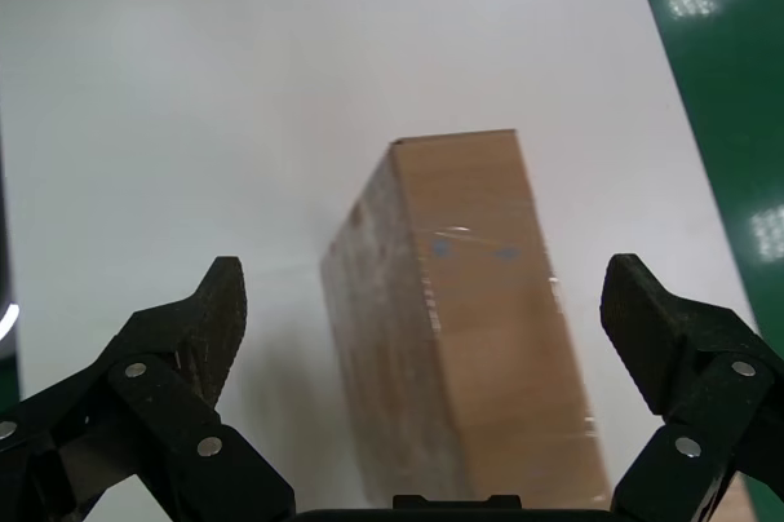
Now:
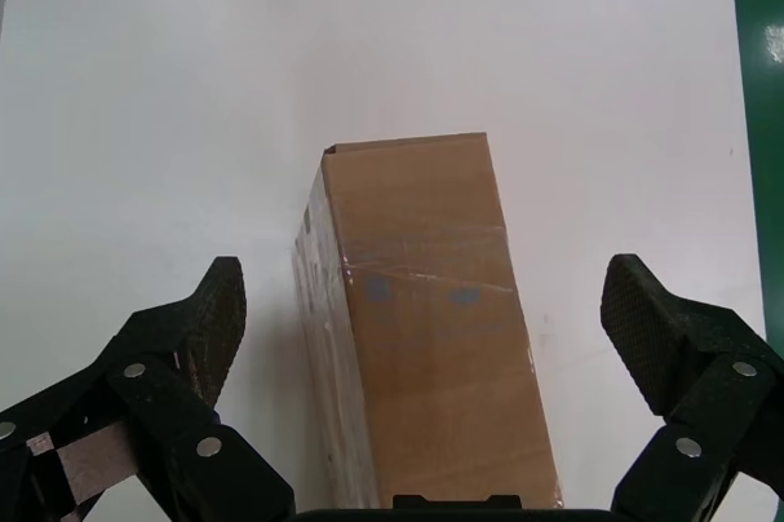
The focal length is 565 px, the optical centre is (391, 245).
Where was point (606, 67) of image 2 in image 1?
[547, 55]
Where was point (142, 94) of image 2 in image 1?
[148, 160]
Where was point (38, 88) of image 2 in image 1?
[51, 174]
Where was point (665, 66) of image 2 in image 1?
[597, 44]
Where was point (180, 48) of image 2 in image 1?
[172, 112]
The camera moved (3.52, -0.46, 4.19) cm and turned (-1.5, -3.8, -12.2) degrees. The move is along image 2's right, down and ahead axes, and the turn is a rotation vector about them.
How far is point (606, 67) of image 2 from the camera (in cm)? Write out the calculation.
Match in image 1: (547, 55)
Lens distortion: small
Without the rotation = (547, 55) rotated by (1.5, 3.8, 12.2) degrees = (629, 77)
Disparity in x = 629 - 606 = 23 px
Pixels from centre = 629 - 391 = 238 px
Depth = (focal length · move right - pixels from centre · move ahead) / disparity = (565 · 3.52 - 238 · 4.19) / 23 = (1988.8 - 997.22) / 23 = 991.58 / 23 = 43.1 cm
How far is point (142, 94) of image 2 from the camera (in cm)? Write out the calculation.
Match in image 1: (148, 160)
Lens distortion: small
Without the rotation = (148, 160) rotated by (1.5, 3.8, 12.2) degrees = (214, 103)
Disparity in x = 214 - 142 = 72 px
Pixels from centre = 214 - 391 = -177 px
Depth = (focal length · move right - pixels from centre · move ahead) / disparity = (565 · 3.52 - (-177) · 4.19) / 72 = (1988.8 - (-741.63)) / 72 = 2730.43 / 72 = 37.9 cm
